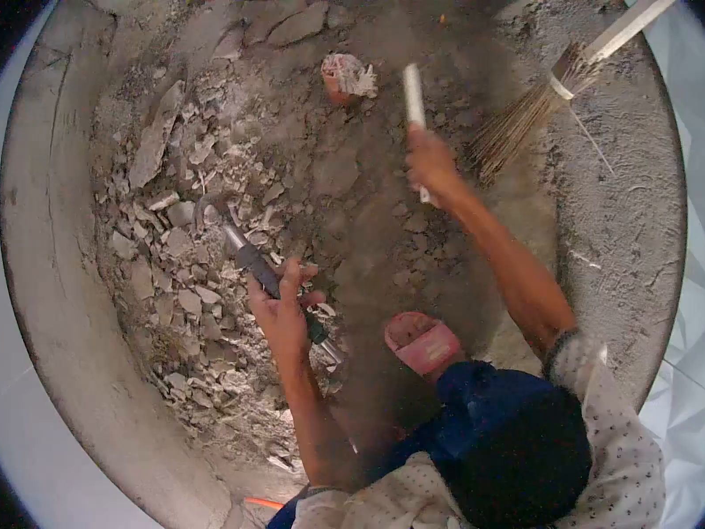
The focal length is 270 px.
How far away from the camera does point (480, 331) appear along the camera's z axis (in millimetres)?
491

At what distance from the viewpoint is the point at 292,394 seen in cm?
31.0

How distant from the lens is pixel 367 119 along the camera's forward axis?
417 millimetres

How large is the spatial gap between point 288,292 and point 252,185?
0.225m

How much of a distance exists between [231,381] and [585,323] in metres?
0.749

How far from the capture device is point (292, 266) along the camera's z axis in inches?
12.95

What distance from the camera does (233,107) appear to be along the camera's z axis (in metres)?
0.405

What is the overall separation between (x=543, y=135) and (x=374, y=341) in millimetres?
546

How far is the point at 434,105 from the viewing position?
1.323ft

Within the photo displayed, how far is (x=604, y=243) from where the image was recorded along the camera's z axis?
1.021 ft

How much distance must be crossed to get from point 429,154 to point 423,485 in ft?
1.338

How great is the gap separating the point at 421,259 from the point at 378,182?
5.96 inches

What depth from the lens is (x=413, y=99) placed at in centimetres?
35.5

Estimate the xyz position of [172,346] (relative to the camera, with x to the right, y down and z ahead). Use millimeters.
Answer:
(-411, 182, 497)

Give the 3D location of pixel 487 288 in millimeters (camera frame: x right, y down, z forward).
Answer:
(259, 45, 475)

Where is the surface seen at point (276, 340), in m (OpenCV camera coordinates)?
(-0.090, 0.088, 0.303)

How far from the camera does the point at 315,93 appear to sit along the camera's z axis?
404 mm
